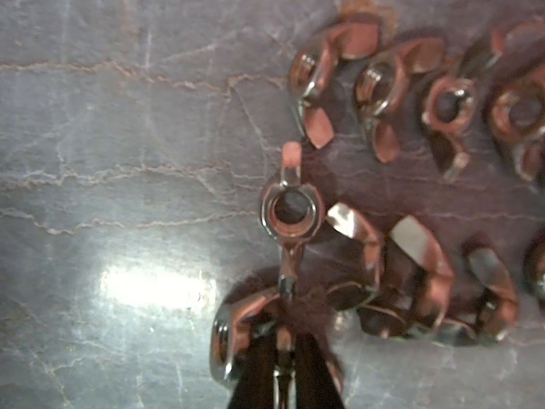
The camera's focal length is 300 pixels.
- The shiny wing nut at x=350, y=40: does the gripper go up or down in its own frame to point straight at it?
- up
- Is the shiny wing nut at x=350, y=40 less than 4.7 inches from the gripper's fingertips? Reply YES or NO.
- YES
